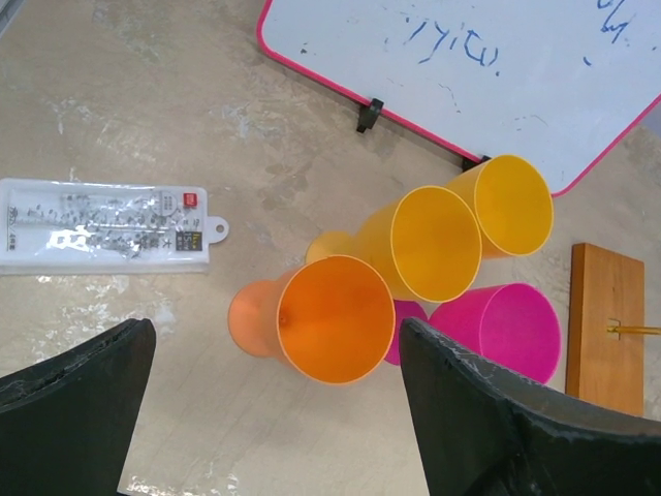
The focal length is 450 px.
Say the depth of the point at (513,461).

About 7.4 cm

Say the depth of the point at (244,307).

About 42.3 cm

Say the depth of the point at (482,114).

About 50.3 cm

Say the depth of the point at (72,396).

About 8.9 cm

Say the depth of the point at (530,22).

About 44.7 cm

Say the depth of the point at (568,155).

About 53.9 cm

